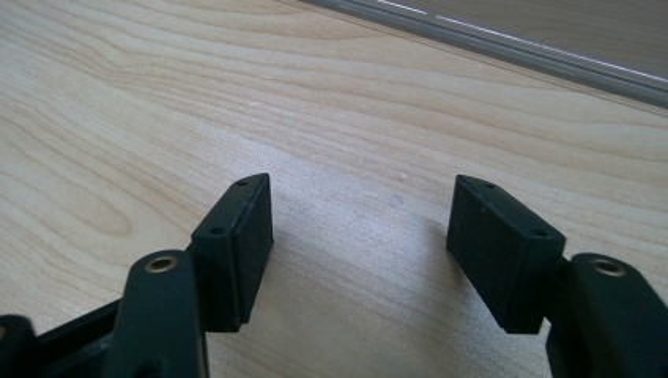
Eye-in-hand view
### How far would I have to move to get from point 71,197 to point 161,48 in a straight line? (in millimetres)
77

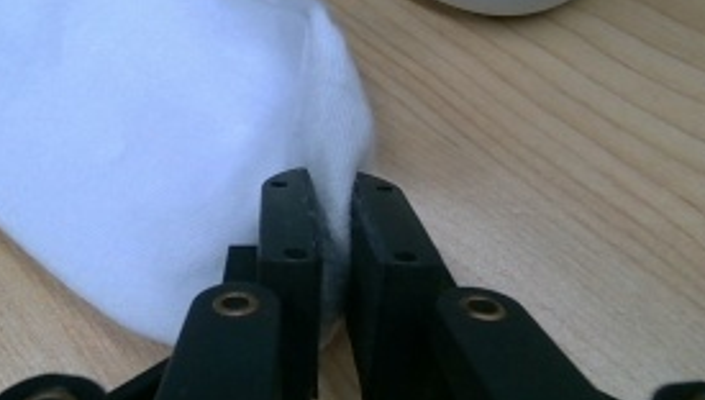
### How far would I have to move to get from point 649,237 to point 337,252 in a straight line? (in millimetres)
70

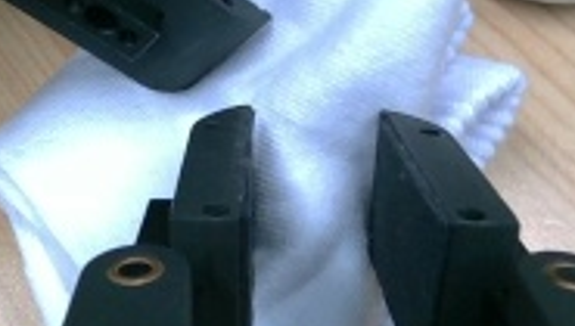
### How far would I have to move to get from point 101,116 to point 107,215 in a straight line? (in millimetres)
19

